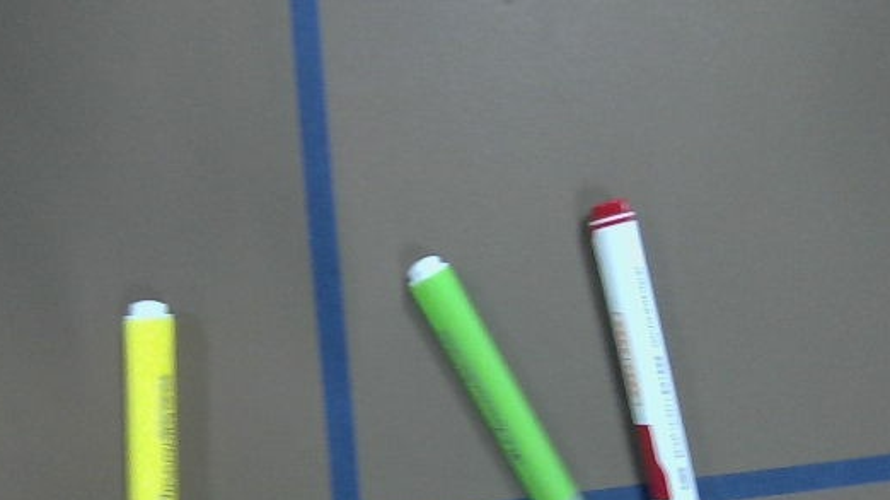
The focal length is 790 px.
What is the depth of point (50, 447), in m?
0.272
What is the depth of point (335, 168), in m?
0.283
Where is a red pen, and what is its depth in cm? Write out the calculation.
Location: (614, 231)
Opposite edges: (630, 405), (675, 395)
Apparent size = sqrt((675 - 630)^2 + (405 - 395)^2) = 46 px
Real size ≈ 1.6 cm
Distance = focal length * real size / apparent size = 790 * 1.6 / 46 = 27.5 cm
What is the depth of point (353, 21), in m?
0.284
